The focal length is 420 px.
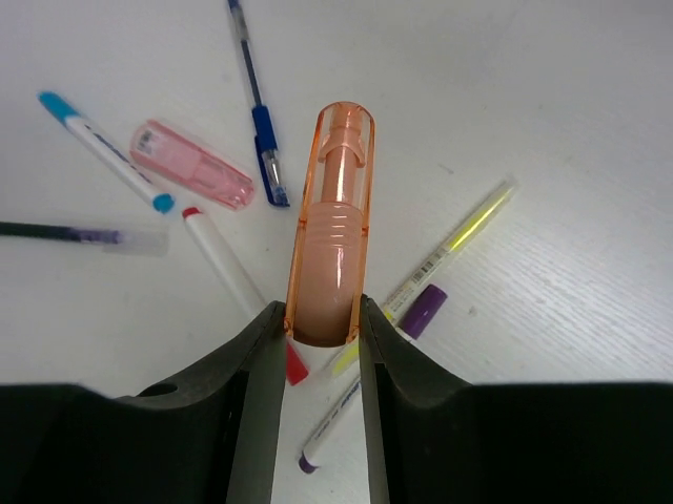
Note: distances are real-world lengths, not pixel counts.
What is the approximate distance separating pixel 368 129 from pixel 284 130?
0.12 metres

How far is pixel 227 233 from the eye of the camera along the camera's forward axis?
25.3 centimetres

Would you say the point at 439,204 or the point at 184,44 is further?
the point at 184,44

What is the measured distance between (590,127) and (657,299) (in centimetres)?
10.0

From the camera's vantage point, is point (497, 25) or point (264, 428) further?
point (497, 25)

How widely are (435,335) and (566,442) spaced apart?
205 millimetres

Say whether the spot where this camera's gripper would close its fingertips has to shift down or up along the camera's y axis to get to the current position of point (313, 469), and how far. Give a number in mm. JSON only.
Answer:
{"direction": "down", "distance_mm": 100}

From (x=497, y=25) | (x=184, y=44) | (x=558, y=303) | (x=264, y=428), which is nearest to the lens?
(x=264, y=428)

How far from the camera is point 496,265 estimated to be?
23.0 cm

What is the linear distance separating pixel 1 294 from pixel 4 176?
8.0 cm

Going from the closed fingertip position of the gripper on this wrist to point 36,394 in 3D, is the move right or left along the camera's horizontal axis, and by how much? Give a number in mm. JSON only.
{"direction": "left", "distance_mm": 19}

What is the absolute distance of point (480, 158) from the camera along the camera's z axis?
0.24 metres

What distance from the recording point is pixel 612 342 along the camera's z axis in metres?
0.22

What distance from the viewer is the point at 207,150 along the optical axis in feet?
0.85

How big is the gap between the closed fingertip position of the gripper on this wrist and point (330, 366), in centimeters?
9.7

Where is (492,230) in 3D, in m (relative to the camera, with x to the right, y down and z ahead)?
(0.086, -0.014, 0.232)

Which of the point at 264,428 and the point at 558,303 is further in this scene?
the point at 558,303

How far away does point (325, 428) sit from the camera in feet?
0.75

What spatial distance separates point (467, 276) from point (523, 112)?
10.0cm

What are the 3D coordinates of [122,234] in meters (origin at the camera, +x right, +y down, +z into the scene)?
(-0.137, -0.013, 0.261)

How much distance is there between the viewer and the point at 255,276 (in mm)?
248

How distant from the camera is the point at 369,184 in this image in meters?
0.15

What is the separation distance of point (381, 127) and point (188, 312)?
0.16 metres

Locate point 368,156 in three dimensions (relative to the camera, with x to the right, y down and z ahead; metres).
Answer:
(0.011, -0.035, 0.148)

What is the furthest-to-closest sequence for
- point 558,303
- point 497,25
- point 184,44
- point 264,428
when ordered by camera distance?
point 184,44, point 497,25, point 558,303, point 264,428

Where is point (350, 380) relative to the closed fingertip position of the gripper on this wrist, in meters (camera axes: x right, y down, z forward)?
(0.012, 0.051, 0.084)

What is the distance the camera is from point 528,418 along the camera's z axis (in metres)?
0.03
